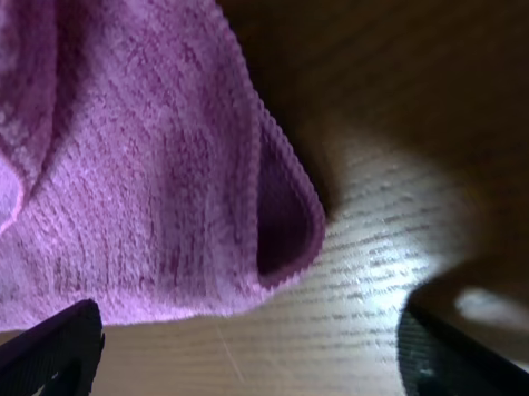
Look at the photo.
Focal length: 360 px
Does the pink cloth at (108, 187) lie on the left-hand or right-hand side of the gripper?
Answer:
left
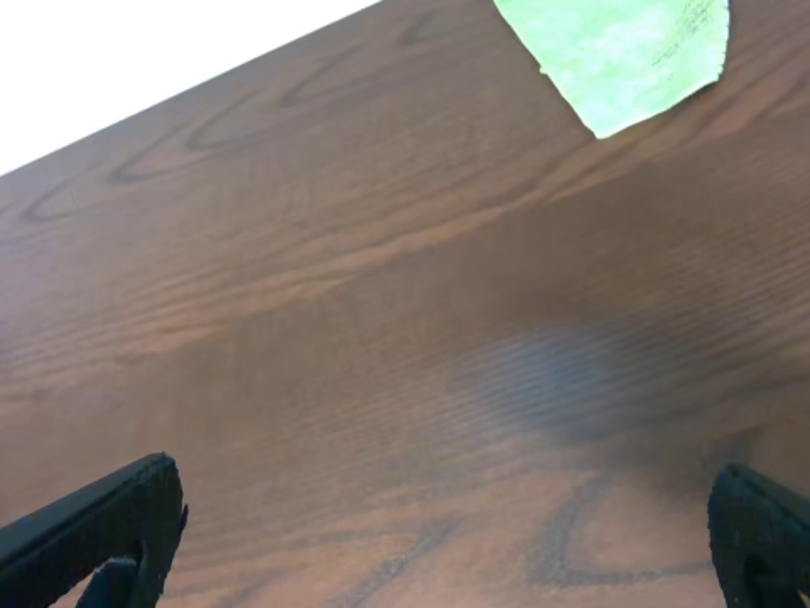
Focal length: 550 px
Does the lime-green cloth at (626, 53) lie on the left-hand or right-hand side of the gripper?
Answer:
right
